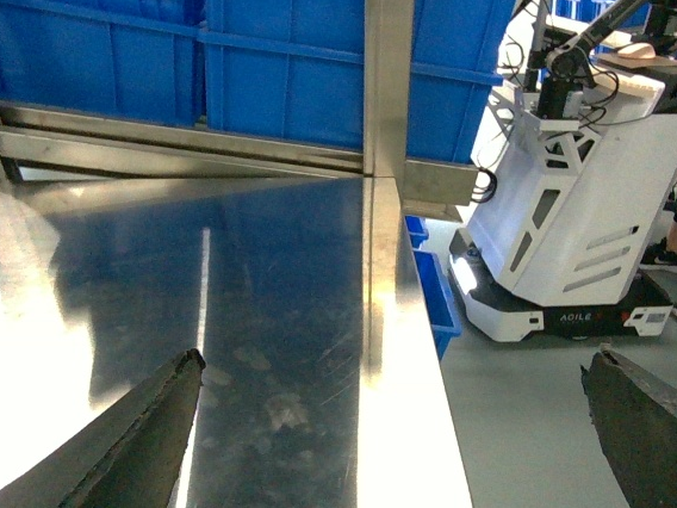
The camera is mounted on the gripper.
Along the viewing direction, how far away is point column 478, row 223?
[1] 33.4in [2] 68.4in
[2]

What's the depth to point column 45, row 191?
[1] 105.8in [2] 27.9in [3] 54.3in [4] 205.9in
[2]

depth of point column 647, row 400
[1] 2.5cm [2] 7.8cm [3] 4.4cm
[2]

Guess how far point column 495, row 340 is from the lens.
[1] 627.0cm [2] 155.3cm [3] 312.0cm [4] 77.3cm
[2]

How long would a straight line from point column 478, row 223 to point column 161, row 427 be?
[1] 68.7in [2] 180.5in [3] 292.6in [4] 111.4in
[1]

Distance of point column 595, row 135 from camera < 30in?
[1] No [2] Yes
[1]

